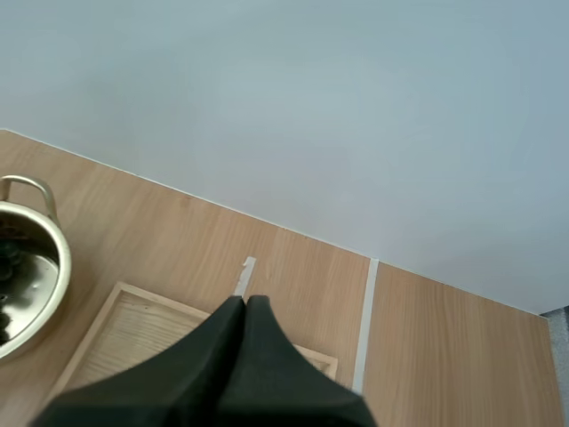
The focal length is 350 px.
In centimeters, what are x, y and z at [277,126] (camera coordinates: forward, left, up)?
(33.1, 0.9, 8.7)

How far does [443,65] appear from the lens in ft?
0.789

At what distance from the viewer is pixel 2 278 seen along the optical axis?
1.191ft

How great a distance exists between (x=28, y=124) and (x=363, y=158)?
0.430 m

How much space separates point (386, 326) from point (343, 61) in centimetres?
32.7

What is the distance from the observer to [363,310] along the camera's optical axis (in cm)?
44.5

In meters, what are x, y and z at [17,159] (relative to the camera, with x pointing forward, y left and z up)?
(0.451, 0.357, 0.076)

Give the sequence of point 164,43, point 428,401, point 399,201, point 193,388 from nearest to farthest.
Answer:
point 193,388 → point 164,43 → point 399,201 → point 428,401

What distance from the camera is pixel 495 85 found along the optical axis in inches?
9.55

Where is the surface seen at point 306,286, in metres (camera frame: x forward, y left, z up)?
(0.446, -0.025, -0.090)

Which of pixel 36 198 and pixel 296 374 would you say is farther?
pixel 36 198

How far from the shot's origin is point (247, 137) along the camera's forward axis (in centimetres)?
35.4

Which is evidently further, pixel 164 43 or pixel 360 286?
pixel 360 286

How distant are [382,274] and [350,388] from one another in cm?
15.6

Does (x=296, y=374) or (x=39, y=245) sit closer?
(x=296, y=374)

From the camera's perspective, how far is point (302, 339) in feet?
1.348

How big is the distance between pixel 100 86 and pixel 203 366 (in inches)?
14.64

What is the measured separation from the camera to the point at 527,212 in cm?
33.8

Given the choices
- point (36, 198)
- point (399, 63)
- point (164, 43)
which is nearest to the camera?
point (399, 63)

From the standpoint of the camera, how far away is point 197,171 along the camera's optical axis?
429 mm

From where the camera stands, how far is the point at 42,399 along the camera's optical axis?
0.330 m

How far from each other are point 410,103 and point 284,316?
27.7 centimetres

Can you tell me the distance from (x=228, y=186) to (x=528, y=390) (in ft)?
1.517
